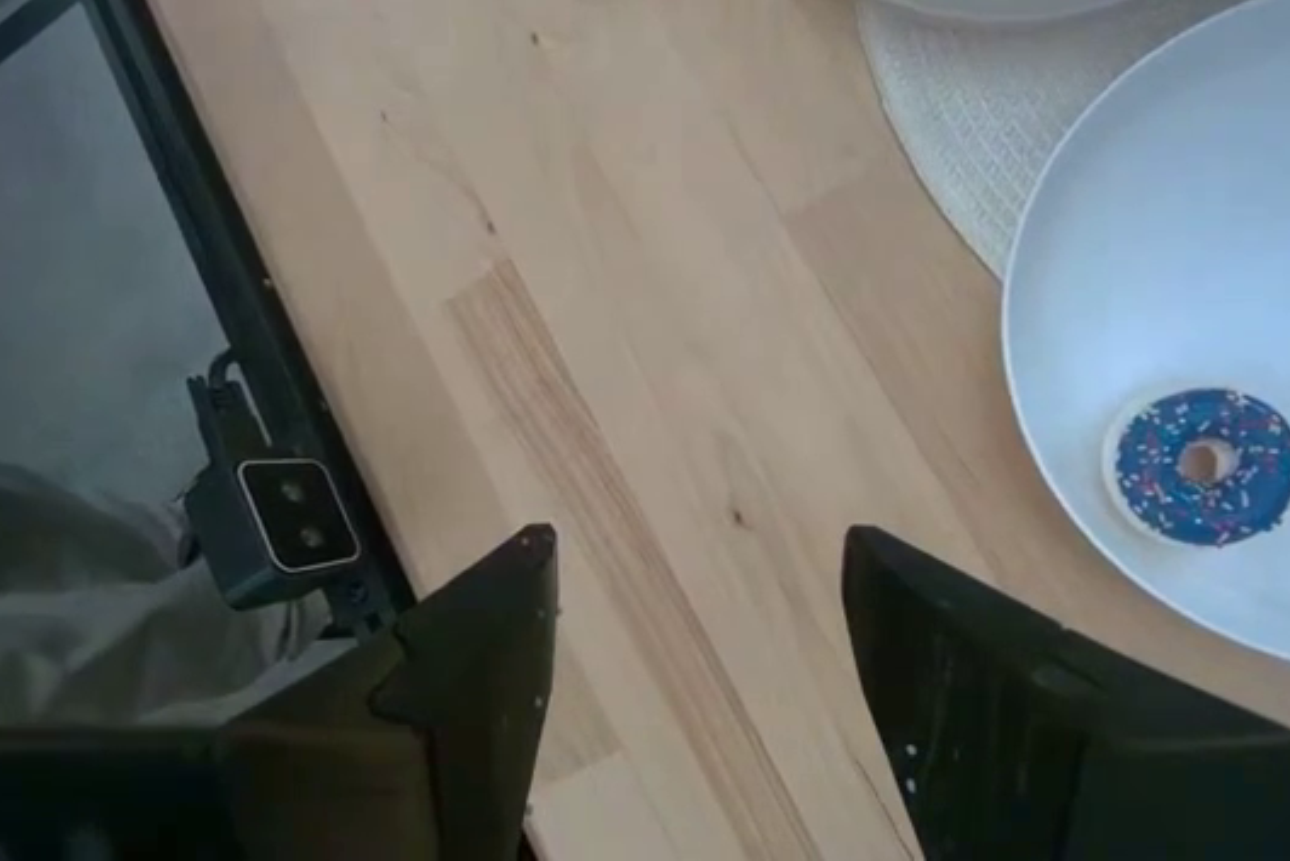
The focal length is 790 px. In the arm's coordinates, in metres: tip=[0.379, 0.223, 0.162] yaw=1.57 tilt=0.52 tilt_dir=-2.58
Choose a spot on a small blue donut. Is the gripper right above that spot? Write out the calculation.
Small blue donut: pixel (1228, 510)
Going straight down, the gripper lands at: (813, 508)
Gap right in the image ≈ 0.117 m
Gap up in the image ≈ 0.001 m
Image right, in the arm's axes = (cos(yaw), sin(yaw)) = (cos(1.57), sin(1.57)) = (0.001, 1.000)
Image up, in the arm's axes = (-sin(yaw), cos(yaw)) = (-1.000, 0.001)
Move = gap right * image right + gap up * image up = 0.117 * (0.001, 1.000) + 0.001 * (-1.000, 0.001) = (-0.001, 0.117) m
Target = tip + move = (0.379, 0.223) + (-0.001, 0.117) = (0.378, 0.340) m
Length of the move = sqrt((-0.001)^2 + 0.117^2) = 0.117 m
Lined up (within 0.02 m)? 0.117 >= 0.02, so no
